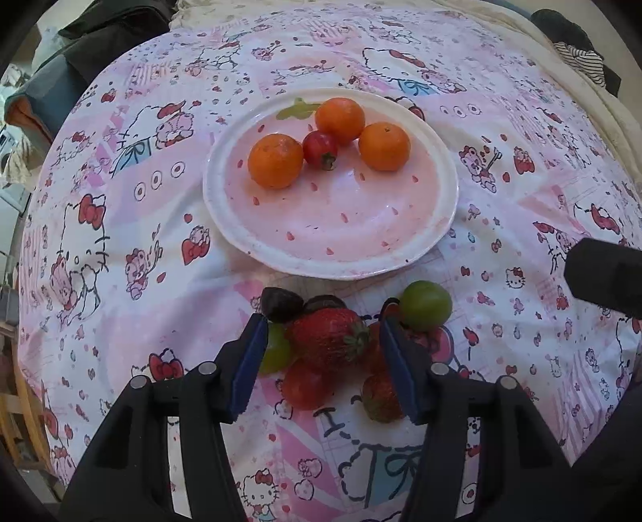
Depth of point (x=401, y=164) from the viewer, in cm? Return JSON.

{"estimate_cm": 18.5}

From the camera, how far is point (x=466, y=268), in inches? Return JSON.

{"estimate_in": 6.2}

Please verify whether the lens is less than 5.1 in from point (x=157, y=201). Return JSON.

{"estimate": false}

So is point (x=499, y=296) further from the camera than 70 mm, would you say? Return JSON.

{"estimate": true}

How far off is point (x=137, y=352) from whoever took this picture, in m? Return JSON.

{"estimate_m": 0.120}

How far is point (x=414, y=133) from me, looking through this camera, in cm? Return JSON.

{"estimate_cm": 19.7}

